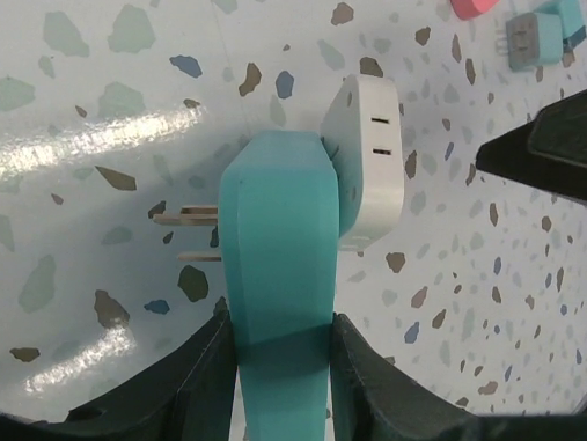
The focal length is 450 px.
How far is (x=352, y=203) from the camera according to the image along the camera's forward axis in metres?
0.159

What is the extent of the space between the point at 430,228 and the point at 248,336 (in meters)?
0.232

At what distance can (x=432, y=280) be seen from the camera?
333mm

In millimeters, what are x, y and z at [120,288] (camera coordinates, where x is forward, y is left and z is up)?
(202, 77, -31)

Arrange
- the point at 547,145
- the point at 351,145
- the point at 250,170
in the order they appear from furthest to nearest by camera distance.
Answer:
the point at 351,145 → the point at 547,145 → the point at 250,170

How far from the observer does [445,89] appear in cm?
34.0

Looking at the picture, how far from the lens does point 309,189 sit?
11.3 cm

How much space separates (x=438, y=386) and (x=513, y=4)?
0.331 meters

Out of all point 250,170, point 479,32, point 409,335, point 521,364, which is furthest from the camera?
point 521,364

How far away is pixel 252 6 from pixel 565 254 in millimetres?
408

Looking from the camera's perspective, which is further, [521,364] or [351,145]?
[521,364]

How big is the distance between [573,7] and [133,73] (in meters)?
0.403

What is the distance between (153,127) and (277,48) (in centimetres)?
8.6

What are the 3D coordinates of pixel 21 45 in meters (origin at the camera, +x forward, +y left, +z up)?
(0.182, 0.106, 0.068)

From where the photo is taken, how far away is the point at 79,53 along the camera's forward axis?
0.194m

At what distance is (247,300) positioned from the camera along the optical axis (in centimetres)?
12.3

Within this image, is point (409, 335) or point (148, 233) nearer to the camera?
point (148, 233)

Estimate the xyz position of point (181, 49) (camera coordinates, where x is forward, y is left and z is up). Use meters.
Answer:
(0.220, 0.053, 0.081)

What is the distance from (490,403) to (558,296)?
0.496ft

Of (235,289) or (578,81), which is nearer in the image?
(235,289)

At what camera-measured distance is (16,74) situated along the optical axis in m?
0.181

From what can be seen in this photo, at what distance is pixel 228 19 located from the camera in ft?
0.768

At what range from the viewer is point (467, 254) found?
359mm
